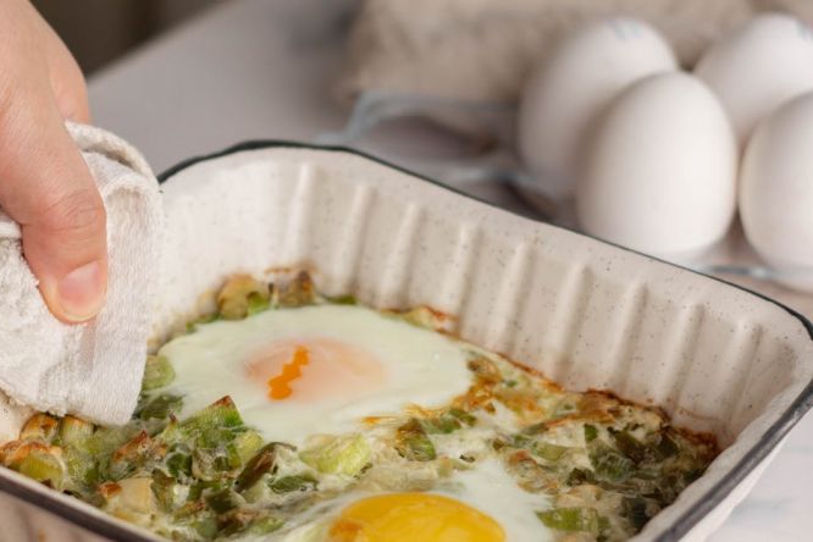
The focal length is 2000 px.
How far does the camera sit from the white egg seen at (x=315, y=369)? Answer in inches. 24.1 in
Estimate depth: the egg yolk seen at (x=314, y=369). Answer in inches. 24.1 in
quick q: pixel (x=669, y=147) farther from cam than pixel (x=43, y=148)? yes
If you measured straight from pixel (x=103, y=153) to the white egg seen at (x=315, y=369) with a ruler, what would you get? Answer in inches. 3.6 in
Give me the range from the camera to pixel (x=103, y=153). Answer in inches. 23.7 in
need distance pixel (x=43, y=148) to the egg yolk seen at (x=314, y=369)
Answer in inches. 4.5 in
Compute the depth of pixel (x=313, y=155) in camera coordinates. Answer in inches. 26.4 in
